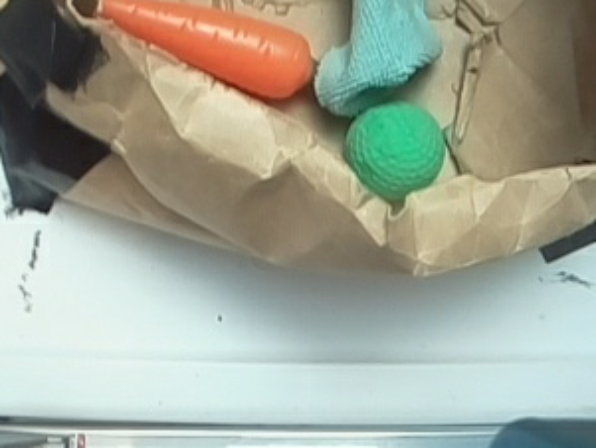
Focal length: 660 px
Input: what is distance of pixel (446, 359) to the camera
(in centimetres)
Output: 28.9
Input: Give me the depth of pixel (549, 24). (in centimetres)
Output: 30.0
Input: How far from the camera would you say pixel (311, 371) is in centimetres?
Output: 28.2
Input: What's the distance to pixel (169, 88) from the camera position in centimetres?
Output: 19.3
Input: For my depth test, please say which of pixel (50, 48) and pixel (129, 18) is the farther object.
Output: pixel (129, 18)
